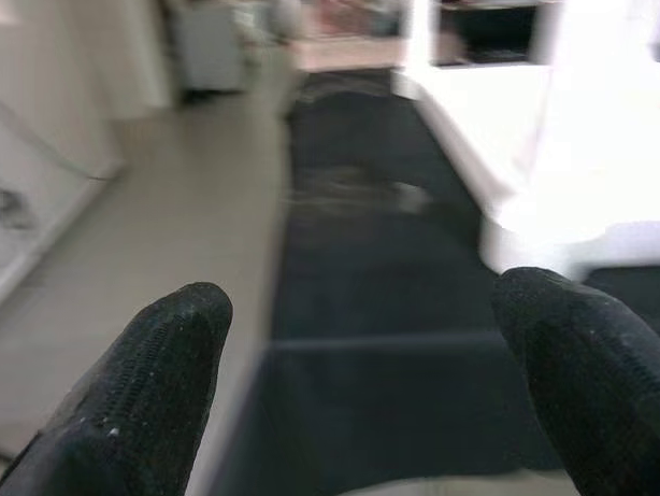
If I'm looking through this camera, how far away is the black cover @ column 362, row 267?
[1] 303 mm [2] 169 mm [3] 94 mm [4] 544 mm
[1]
What is the true 3D distance from the spot at column 311, row 180 to the black cover @ column 362, row 267?
[1] 75 mm [2] 37 mm [3] 150 mm
[3]
Report the depth value at the spot at column 477, row 243.
[1] 310 mm [2] 591 mm [3] 2147 mm [4] 1126 mm
[1]
Which one's nearer, the spot at column 299, row 344 or the spot at column 311, row 180?
[1] the spot at column 311, row 180 [2] the spot at column 299, row 344
[2]
camera to the spot at column 190, row 400 longer than camera to the spot at column 214, row 293?
[1] No [2] Yes
[1]
